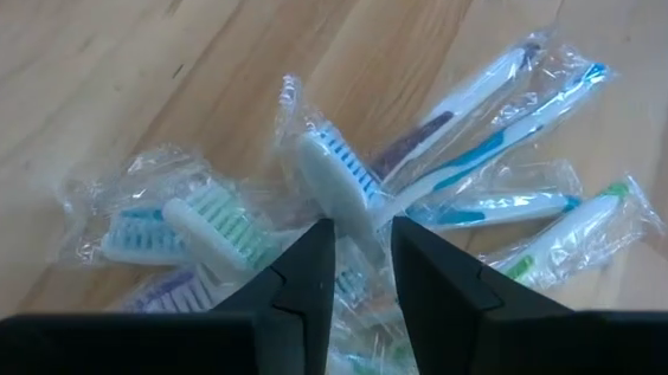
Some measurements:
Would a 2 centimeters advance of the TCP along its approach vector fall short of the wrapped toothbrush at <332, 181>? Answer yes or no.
No
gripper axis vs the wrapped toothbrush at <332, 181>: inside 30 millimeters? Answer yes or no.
Yes
